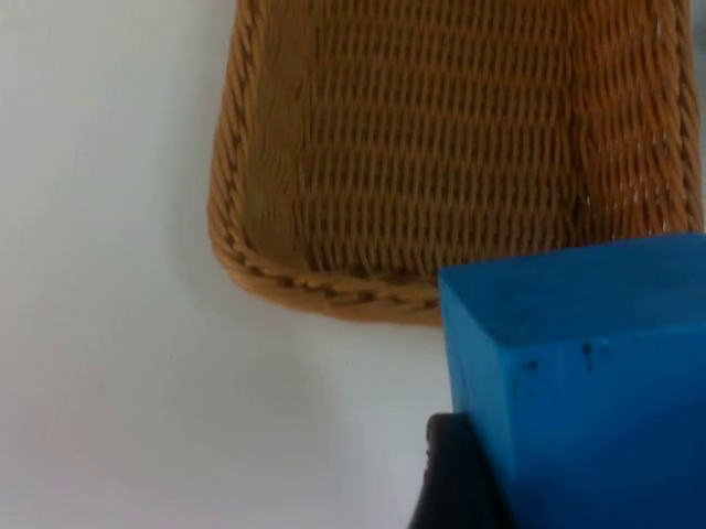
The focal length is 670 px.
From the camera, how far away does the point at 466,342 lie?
10.0 centimetres

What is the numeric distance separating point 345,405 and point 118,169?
0.510 feet

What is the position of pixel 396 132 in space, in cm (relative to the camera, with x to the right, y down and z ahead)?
(1.9, -7.1, 33.1)

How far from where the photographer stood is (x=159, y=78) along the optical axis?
1.114 feet

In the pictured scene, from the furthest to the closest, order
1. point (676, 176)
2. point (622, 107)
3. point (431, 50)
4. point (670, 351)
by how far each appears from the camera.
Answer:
point (431, 50), point (622, 107), point (676, 176), point (670, 351)

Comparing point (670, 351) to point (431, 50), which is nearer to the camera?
point (670, 351)

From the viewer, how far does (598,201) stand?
0.315 metres

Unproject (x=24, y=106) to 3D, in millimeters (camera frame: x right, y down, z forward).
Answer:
(-160, -82, 329)

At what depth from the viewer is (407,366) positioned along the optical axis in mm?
311

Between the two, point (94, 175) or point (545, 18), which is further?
point (545, 18)

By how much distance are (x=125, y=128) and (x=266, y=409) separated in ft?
0.501

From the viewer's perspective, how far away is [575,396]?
8.1 centimetres

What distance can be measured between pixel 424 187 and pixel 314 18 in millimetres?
101

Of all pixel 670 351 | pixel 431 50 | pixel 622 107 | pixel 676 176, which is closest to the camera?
pixel 670 351

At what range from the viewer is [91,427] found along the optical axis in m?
0.292

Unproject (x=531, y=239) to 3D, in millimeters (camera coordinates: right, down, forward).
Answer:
(83, -18, 323)

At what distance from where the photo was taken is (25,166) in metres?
0.321

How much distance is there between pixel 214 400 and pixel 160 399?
2.3cm

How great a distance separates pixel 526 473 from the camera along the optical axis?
0.277 feet

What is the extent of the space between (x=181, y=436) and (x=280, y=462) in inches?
1.74

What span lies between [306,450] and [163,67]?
201 mm

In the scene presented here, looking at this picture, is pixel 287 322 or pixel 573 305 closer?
pixel 573 305

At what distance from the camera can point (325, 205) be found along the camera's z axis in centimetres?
31.8
